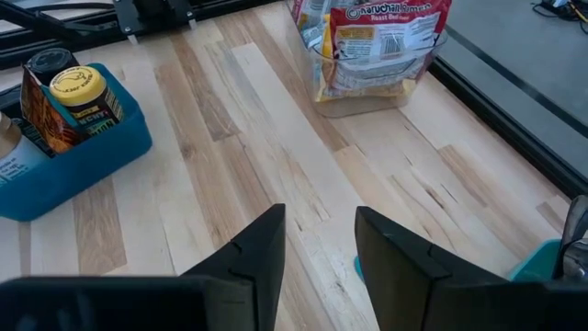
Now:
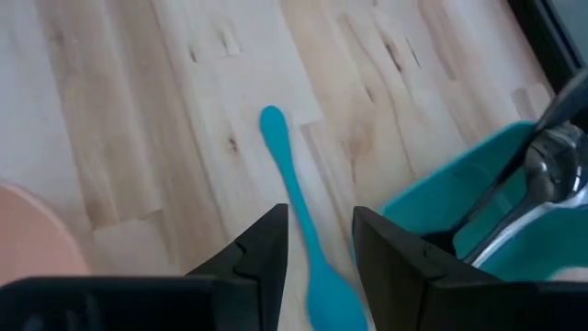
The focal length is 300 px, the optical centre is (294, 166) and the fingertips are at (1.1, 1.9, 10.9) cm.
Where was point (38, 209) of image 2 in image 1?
out of view
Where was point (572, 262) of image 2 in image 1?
out of view
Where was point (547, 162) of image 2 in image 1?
[583, 267]
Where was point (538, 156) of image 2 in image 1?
[575, 263]
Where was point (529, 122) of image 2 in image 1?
[558, 238]
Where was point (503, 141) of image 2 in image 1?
[544, 253]
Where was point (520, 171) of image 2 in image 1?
[566, 276]
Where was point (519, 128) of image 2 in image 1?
[553, 243]
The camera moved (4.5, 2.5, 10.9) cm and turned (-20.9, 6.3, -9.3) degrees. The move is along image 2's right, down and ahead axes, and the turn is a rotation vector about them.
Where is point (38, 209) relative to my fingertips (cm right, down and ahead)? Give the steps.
In image 1: out of view, so can't triangulate
Depth by eye ≈ 12.1 cm
Right of the camera ≈ -10.5 cm
Down from the camera ≈ 1.7 cm
From the fingertips = (right, down, depth) − fingertips = (-10.5, 1.7, 12.1) − (1.1, 1.9, 10.9) = (-11.6, -0.2, 1.2) cm
If I closed now, would that point be between the fingertips? no
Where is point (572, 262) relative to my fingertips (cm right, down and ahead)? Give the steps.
In image 1: out of view, so can't triangulate
Depth by eye ≈ 19.4 cm
Right of the camera ≈ 18.2 cm
Down from the camera ≈ 6.3 cm
From the fingertips = (right, down, depth) − fingertips = (18.2, 6.3, 19.4) − (1.1, 1.9, 10.9) = (17.1, 4.4, 8.5) cm
If I closed now, would that point be between the fingertips? no
